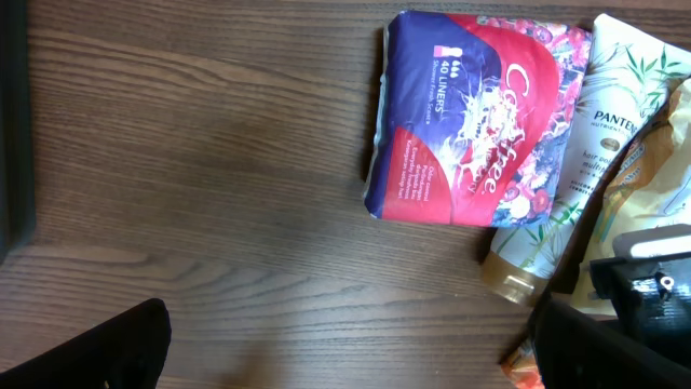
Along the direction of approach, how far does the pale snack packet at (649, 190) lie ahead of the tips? about 162 mm
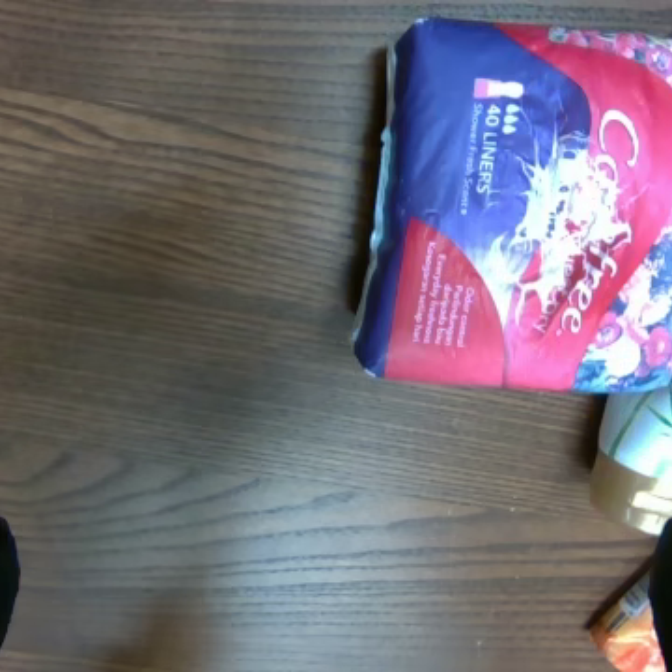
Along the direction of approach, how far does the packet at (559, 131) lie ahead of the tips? about 148 mm
